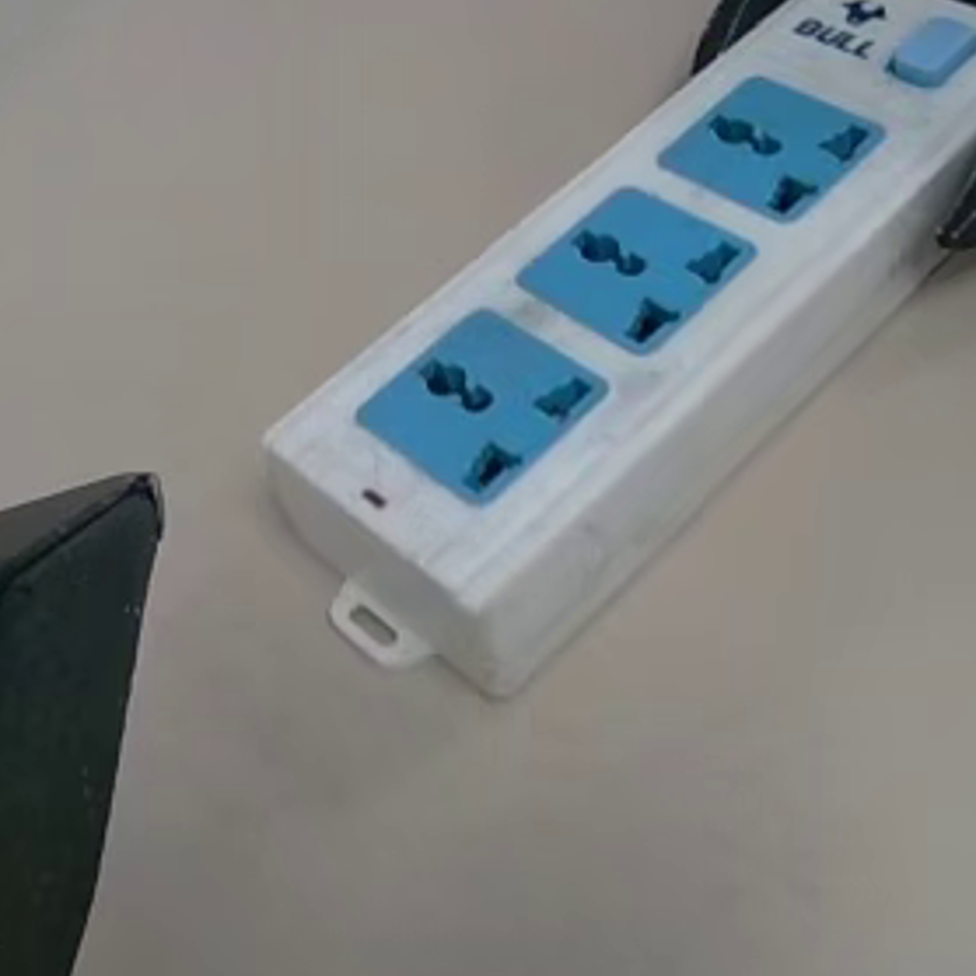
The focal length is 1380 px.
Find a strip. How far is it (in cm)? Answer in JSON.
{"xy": [659, 295], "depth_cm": 25.6}
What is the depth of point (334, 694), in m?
0.248
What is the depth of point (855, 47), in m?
0.290
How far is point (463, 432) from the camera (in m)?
0.244
